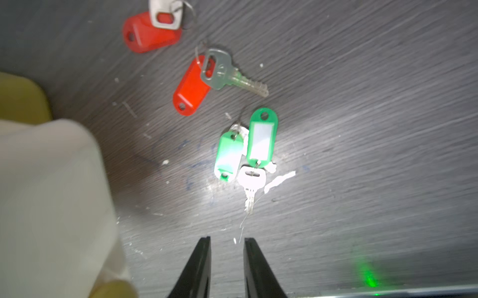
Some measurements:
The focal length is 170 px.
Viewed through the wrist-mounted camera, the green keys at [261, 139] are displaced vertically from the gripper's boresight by 3.4 cm up.
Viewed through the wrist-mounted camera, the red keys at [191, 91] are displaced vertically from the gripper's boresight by 6.8 cm up.
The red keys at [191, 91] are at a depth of 13.4 cm.
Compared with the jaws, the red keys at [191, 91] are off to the left.
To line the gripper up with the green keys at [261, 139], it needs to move 2.3 cm to the right.
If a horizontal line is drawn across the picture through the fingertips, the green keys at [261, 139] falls above it.
